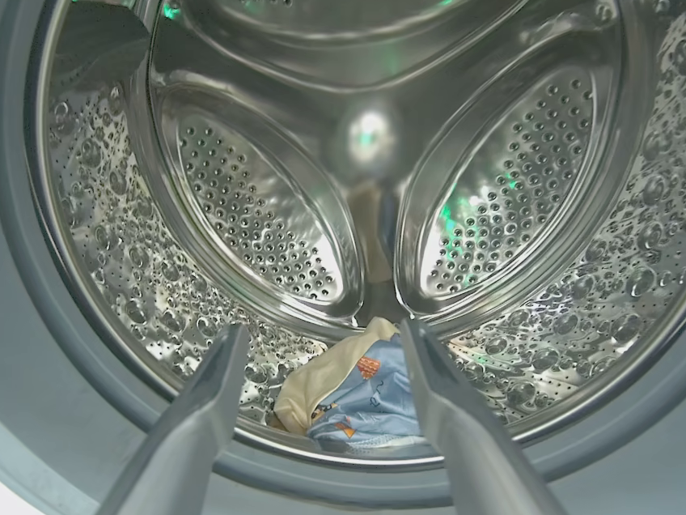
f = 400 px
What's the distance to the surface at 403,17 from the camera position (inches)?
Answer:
15.5 inches
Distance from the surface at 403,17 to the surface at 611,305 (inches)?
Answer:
12.9 inches
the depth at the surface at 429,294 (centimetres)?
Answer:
52.9 centimetres
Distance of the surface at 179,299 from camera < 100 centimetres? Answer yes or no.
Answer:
yes
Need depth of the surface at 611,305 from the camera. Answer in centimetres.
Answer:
36.8 centimetres
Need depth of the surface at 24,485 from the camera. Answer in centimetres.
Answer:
15.0 centimetres
